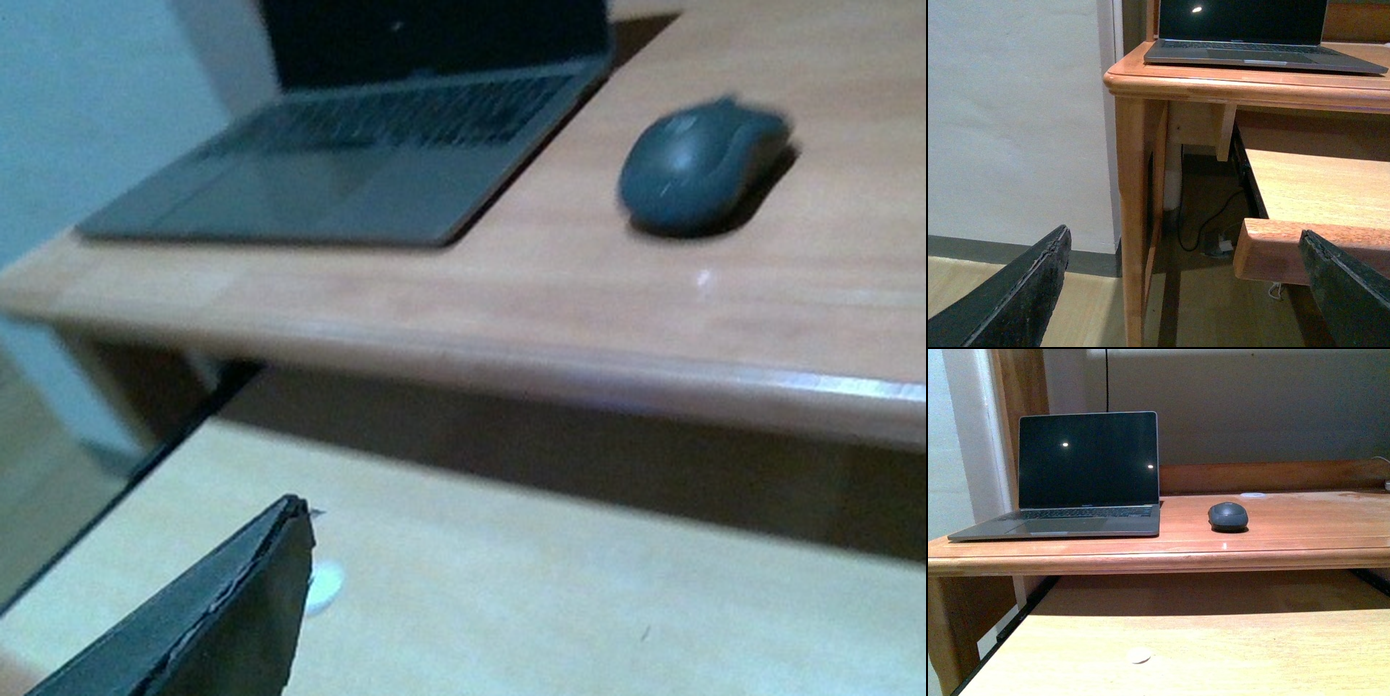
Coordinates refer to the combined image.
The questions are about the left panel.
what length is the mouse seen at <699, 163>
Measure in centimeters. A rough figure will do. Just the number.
7
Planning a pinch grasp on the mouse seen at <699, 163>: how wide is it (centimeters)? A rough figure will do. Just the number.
5
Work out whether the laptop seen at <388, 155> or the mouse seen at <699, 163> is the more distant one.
laptop
